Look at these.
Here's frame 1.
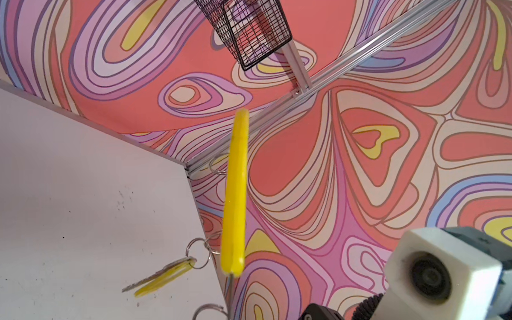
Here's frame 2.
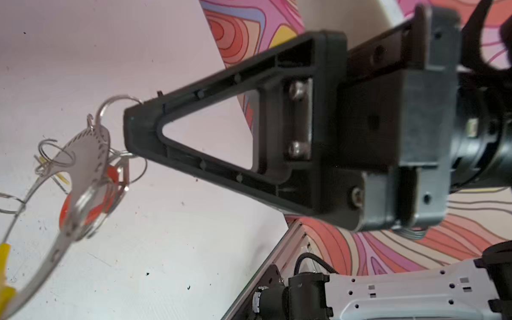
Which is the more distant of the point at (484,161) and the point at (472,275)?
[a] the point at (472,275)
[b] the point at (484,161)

a

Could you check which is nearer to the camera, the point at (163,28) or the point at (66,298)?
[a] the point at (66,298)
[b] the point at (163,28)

a

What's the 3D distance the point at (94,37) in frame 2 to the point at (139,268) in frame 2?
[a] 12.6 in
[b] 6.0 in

a

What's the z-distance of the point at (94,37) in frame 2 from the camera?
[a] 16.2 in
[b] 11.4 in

a

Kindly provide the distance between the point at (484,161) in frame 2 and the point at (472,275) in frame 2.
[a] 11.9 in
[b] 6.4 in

a

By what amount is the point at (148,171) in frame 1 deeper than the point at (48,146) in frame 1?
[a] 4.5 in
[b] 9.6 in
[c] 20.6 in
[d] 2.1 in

b

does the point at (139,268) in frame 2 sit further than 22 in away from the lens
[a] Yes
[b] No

b

